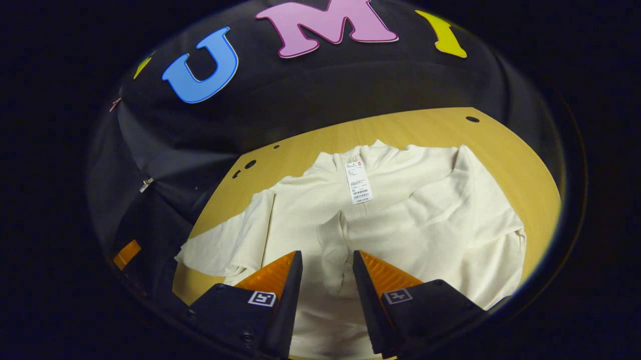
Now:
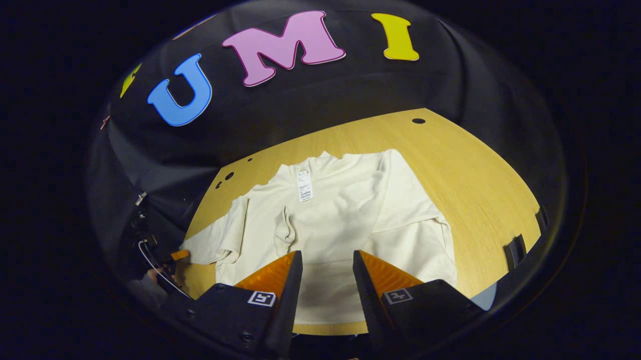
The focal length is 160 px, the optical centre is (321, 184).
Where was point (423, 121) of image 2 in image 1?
[477, 120]
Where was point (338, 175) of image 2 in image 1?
[404, 170]
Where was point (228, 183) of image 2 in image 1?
[248, 173]
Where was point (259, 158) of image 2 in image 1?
[287, 145]
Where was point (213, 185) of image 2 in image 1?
[230, 174]
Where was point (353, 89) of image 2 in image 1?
[406, 75]
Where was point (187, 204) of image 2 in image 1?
[198, 194]
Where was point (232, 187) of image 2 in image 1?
[253, 177]
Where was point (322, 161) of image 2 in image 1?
[377, 152]
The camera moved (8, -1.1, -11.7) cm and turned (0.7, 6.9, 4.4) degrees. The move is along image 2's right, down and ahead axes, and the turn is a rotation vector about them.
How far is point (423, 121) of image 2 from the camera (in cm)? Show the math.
In image 1: (477, 120)
Lens distortion: too large to triangulate
Depth by eye ≈ 51.1 cm
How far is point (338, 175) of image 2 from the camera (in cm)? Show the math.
In image 1: (404, 170)
Lens distortion: too large to triangulate
Depth by eye ≈ 42.2 cm
